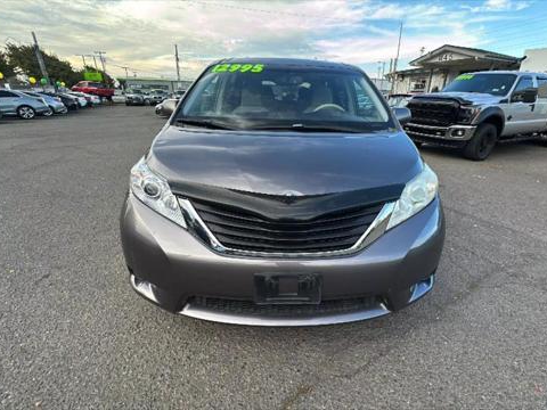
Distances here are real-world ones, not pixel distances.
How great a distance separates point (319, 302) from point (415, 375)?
0.71m

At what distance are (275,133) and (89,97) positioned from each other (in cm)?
3286

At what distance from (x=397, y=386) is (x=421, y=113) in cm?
692

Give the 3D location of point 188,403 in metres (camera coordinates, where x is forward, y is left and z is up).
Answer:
(1.56, 0.40, -0.95)

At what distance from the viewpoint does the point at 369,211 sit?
157cm

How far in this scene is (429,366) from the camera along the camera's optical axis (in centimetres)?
171

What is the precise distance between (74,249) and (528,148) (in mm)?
11073

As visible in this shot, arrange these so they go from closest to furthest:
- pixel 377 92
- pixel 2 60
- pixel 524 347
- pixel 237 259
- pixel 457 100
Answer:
pixel 237 259 → pixel 524 347 → pixel 377 92 → pixel 457 100 → pixel 2 60

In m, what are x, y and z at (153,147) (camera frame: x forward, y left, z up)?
(2.02, 0.72, 0.35)

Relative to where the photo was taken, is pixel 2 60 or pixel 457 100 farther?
pixel 2 60

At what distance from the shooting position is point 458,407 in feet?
4.88

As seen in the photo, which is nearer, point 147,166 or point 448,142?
point 147,166

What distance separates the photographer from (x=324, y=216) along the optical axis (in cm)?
152

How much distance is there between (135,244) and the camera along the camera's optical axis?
5.50 ft

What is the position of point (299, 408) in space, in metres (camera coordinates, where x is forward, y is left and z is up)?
(1.53, -0.13, -0.97)

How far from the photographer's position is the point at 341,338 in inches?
75.1

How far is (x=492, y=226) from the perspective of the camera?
3.50 meters

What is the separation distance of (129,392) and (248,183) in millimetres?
1175

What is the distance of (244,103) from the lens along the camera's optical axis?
256 centimetres

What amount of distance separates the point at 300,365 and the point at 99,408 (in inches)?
38.4

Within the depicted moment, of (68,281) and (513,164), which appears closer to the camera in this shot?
(68,281)

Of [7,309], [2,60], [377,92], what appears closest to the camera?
[7,309]

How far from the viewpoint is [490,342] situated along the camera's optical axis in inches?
73.2
